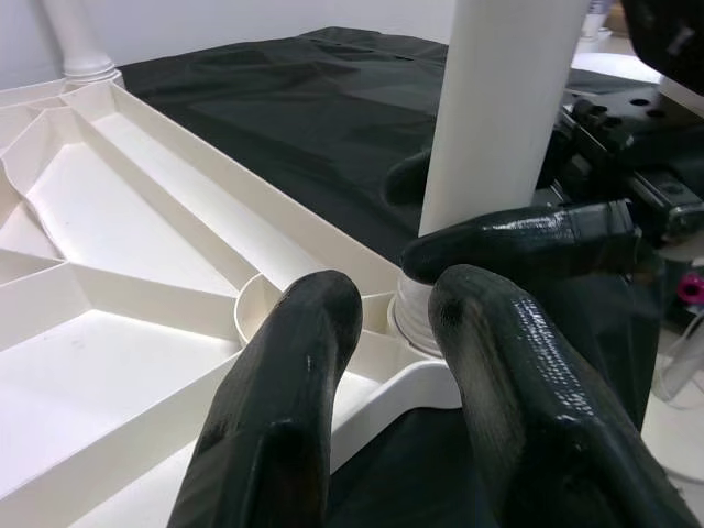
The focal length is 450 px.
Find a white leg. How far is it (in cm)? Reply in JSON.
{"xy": [512, 46], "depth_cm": 11.2}
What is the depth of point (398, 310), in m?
0.169
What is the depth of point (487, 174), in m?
0.133
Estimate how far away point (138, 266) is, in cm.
23.6
